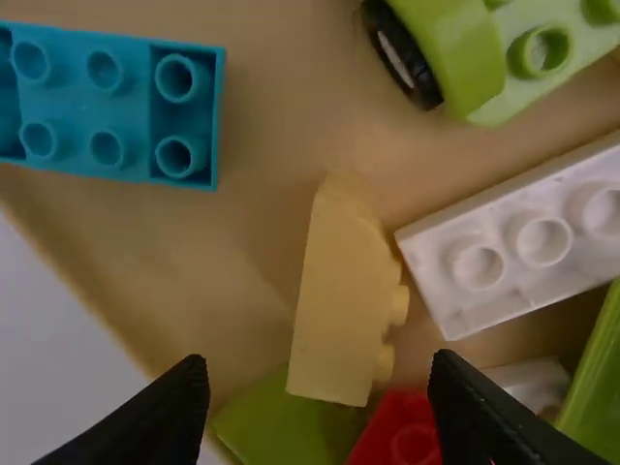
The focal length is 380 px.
How much more must the gripper move forward for its fingers to be level with the white brick? -> The white brick: 1.5 cm.
Up or down, in the image from the gripper's camera, to point the fingers at the pale yellow block? -> Up, toward the pale yellow block.
Horizontal alignment with the white brick requires moving which way, left or right? -> That's right.
